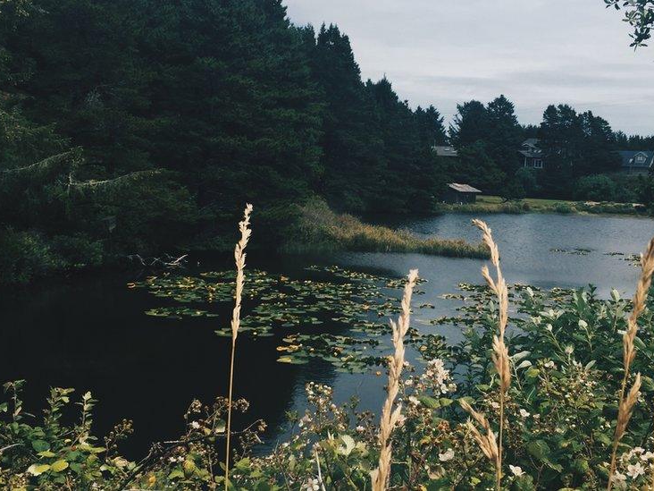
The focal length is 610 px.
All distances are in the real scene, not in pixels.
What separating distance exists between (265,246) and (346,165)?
20.7 metres

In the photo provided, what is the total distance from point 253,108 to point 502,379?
79.9ft

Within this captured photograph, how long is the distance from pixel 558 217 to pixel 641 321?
44919 mm

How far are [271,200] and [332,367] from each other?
51.4 feet

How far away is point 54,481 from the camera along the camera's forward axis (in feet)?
13.3

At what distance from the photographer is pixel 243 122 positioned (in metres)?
24.2

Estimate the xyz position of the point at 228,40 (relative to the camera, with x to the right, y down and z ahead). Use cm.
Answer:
(-406, -844, 2526)

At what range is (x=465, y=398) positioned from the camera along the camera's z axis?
3.64 meters

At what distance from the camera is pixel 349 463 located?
3.25m

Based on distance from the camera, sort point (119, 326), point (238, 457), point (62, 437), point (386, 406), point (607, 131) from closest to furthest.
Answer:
1. point (386, 406)
2. point (238, 457)
3. point (62, 437)
4. point (119, 326)
5. point (607, 131)

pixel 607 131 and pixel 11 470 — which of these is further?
pixel 607 131

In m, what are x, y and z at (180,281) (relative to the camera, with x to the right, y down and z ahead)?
(-3.83, 0.94, 16.15)

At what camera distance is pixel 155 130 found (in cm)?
2250

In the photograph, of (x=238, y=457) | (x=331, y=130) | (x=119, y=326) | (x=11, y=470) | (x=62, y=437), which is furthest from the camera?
(x=331, y=130)

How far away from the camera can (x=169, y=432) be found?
740 cm

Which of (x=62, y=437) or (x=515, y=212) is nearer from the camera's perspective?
(x=62, y=437)

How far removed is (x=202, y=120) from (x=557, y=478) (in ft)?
76.9

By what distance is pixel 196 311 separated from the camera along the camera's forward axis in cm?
1292

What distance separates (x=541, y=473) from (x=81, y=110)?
19497 millimetres

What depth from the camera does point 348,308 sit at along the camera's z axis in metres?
13.7

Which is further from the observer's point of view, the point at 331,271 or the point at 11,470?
the point at 331,271

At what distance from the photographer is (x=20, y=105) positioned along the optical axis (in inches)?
706

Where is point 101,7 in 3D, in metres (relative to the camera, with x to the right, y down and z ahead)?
(-7.30, -7.70, 20.03)
